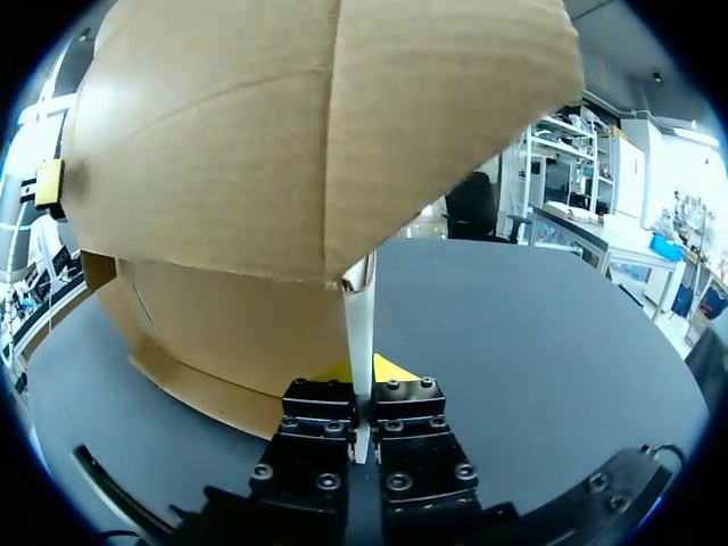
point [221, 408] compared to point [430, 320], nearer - Point [221, 408].
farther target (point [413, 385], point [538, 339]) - Point [538, 339].
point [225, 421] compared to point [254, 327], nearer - Point [254, 327].
